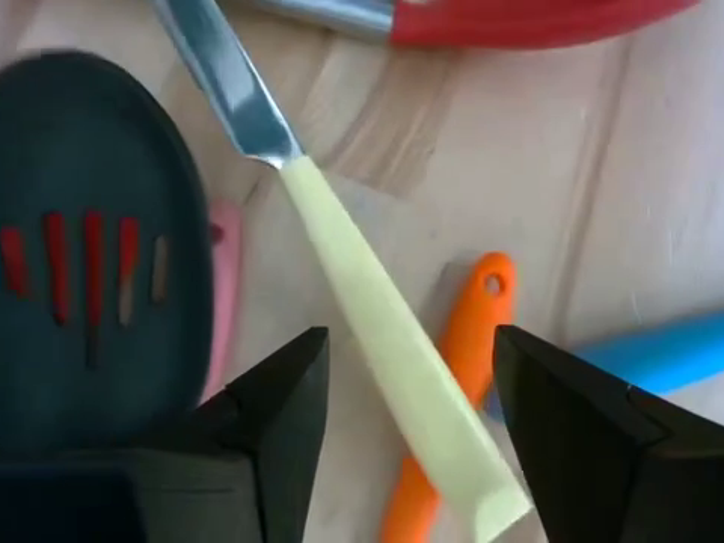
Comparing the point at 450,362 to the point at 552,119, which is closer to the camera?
the point at 450,362

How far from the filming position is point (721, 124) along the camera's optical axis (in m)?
0.177

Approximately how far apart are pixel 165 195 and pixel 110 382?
0.050 metres

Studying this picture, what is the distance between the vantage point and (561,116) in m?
0.170

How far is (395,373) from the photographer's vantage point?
12.6 centimetres

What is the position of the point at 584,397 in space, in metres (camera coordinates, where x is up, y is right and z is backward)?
(-0.019, 0.033, -0.071)

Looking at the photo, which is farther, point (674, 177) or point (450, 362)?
point (674, 177)

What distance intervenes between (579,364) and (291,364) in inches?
2.00

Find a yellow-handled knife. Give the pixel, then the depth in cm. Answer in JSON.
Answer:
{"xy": [379, 334], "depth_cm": 12.7}

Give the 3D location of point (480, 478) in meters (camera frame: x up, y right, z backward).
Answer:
(-0.052, 0.030, -0.121)

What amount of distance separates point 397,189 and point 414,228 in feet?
0.046

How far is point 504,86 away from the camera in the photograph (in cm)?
16.9

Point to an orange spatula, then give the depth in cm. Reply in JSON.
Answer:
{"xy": [474, 329], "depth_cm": 14.5}

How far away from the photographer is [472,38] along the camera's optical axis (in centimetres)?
15.6

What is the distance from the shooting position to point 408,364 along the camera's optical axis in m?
0.125

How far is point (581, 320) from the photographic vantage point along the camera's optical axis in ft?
0.518

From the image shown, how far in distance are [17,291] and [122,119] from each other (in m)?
0.051

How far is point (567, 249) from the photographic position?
162mm

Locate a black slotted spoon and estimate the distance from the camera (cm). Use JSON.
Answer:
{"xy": [62, 257], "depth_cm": 12.5}
